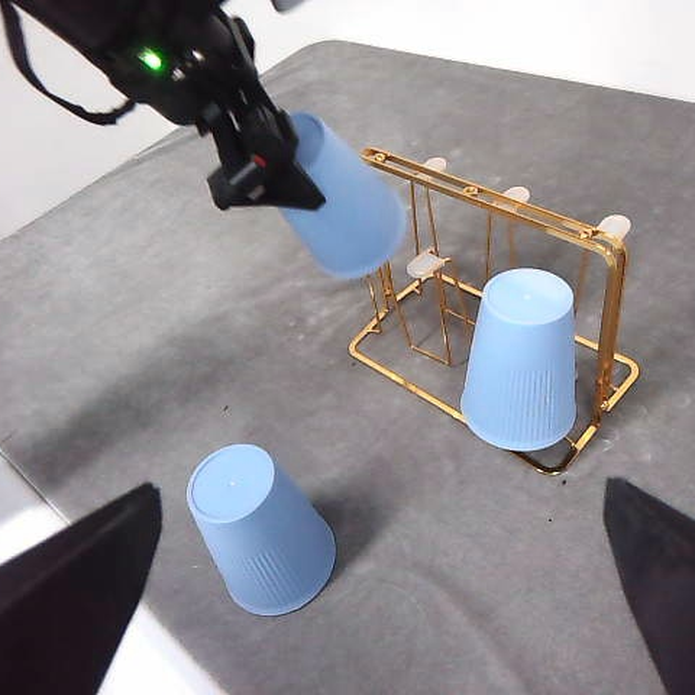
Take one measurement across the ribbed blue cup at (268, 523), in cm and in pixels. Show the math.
Actual size ≈ 7.0 cm
Opposite edges: (209, 553), (309, 503)
Size in the image = √((309 - 209)² + (553 - 503)²) = 112 px
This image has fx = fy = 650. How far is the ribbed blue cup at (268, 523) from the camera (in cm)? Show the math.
Distance from the camera = focal length × actual size / size in the image = 650 × 7.0 / 112 = 40.6 cm
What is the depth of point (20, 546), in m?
0.533
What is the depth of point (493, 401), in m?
0.428
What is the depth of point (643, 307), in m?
0.578
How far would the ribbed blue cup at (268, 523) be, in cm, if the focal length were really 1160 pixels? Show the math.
Distance from the camera = focal length × actual size / size in the image = 1160 × 7.0 / 112 = 72.5 cm
